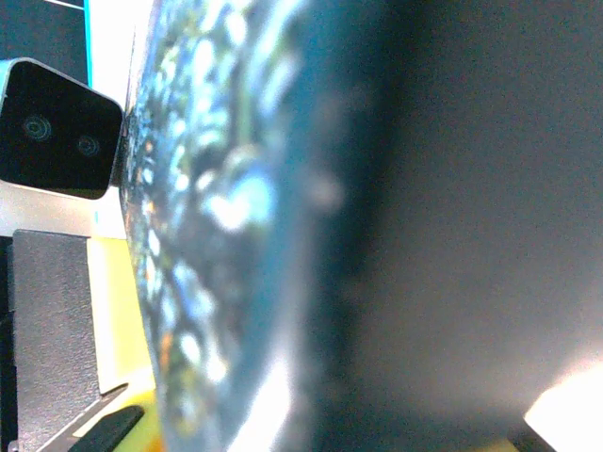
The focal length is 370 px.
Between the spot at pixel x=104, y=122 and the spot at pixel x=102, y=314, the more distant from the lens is the spot at pixel x=104, y=122.
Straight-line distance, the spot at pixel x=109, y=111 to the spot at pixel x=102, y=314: 0.095 meters.
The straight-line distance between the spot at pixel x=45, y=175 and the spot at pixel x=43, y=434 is 0.083 meters.
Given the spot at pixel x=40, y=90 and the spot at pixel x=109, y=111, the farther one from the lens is the spot at pixel x=109, y=111.
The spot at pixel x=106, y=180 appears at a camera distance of 0.146 meters.
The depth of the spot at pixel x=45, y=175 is 0.126 meters.
